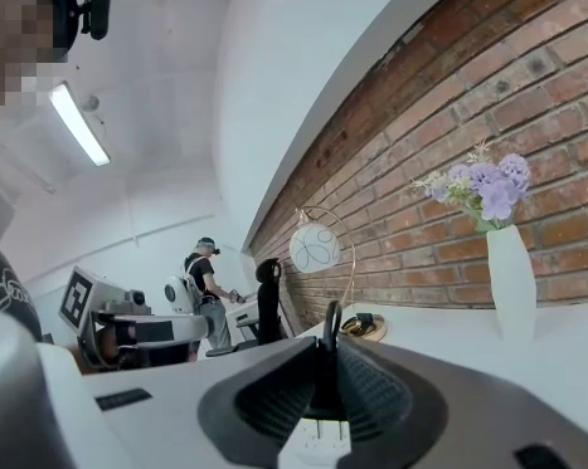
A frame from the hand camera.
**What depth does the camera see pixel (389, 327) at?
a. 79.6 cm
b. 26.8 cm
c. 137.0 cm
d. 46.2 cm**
d

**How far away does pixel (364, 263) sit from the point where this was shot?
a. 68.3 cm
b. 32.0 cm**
a

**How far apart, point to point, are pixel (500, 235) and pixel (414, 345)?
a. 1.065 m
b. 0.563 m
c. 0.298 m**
c

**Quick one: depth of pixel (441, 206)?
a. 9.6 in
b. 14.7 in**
b

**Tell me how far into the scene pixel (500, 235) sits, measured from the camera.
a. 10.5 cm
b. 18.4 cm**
b

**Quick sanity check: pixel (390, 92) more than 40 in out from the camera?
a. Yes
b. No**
b

